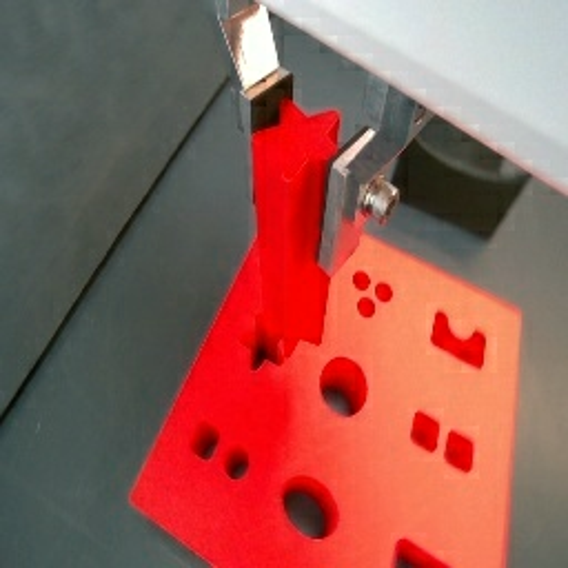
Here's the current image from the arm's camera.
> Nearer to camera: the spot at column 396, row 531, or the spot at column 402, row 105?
spot at column 402, row 105
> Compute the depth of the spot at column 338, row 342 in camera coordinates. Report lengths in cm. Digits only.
27.6
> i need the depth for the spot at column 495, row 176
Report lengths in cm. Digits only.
34.5
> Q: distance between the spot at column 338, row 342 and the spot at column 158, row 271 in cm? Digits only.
19.5
